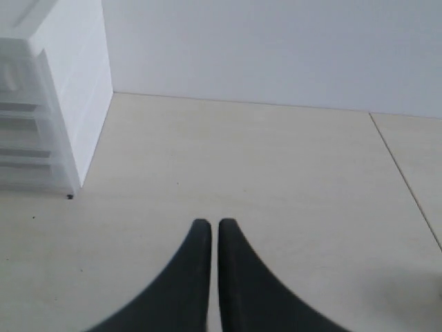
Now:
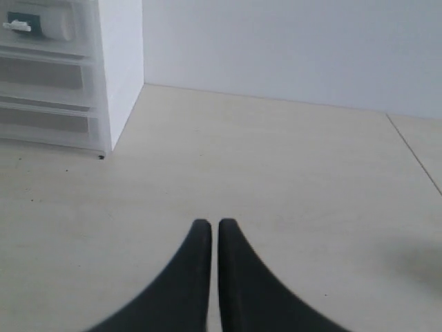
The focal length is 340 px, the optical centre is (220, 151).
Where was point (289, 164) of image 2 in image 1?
[270, 189]
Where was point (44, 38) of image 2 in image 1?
out of view
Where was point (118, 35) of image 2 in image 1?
[75, 67]
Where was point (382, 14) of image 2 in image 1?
[368, 18]
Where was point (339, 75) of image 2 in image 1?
[322, 78]
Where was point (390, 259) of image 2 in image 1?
[370, 300]
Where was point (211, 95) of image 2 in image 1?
[187, 103]
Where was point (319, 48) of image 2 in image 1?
[300, 52]
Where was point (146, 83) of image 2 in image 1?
[115, 92]
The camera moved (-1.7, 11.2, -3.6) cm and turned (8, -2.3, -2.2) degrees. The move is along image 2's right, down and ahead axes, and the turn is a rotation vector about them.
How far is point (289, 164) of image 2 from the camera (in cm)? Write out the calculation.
Match in image 1: (270, 189)
Lens distortion: small
Without the rotation = (270, 189) rotated by (-8, 2.3, 2.2) degrees = (283, 241)
Disparity in y = 241 - 164 = 77 px
Pixels from centre = 241 - 151 = 90 px
Depth = (focal length * move down - pixels from centre * move ahead) / disparity = (340 * 11.2 - 90 * (-3.6)) / 77 = (3808 - (-324)) / 77 = 4132 / 77 = 53.7 cm
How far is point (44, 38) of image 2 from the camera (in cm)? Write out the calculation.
Match in image 1: out of view, so can't triangulate
Depth ≈ 41.3 cm
